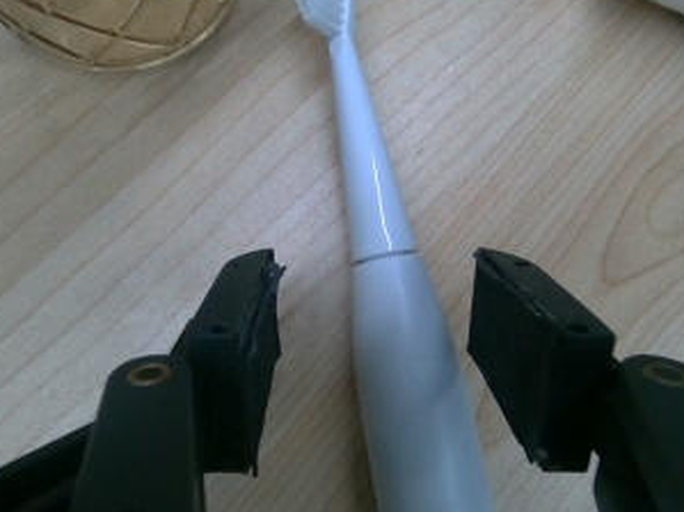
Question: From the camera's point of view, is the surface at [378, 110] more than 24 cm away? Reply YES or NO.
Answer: NO

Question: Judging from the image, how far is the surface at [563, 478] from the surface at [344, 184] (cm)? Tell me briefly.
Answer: Somewhere around 9.2 cm.

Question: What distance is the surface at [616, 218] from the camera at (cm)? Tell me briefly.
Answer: About 13.6 cm from the camera.

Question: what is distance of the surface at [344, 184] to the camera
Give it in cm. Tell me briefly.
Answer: 12.4 cm or so.

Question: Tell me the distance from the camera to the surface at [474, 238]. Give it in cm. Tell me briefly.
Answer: Maybe 13.3 cm.

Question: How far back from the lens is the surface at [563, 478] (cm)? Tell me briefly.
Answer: Around 12.5 cm.

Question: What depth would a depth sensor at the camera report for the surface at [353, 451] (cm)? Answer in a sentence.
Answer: I'd say 12.2 cm.

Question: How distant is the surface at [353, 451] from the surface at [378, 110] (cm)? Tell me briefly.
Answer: Estimated: 8.9 cm.

